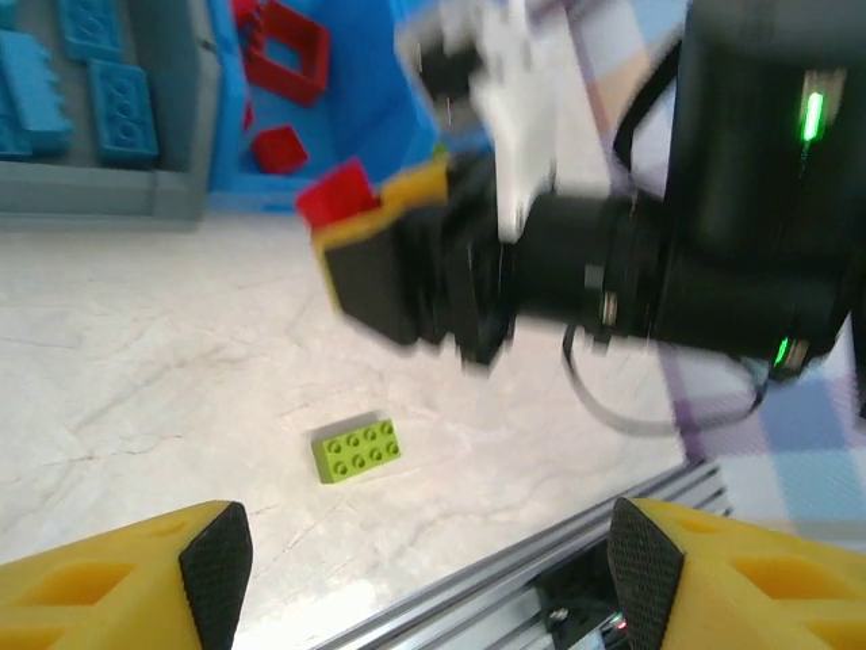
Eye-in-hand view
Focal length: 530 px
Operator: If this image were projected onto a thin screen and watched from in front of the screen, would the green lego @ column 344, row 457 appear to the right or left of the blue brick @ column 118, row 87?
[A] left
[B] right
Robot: [B]
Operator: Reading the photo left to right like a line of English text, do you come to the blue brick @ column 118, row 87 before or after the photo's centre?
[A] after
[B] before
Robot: [B]
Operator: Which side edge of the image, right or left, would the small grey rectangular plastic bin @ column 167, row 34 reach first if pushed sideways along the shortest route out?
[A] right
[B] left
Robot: [B]
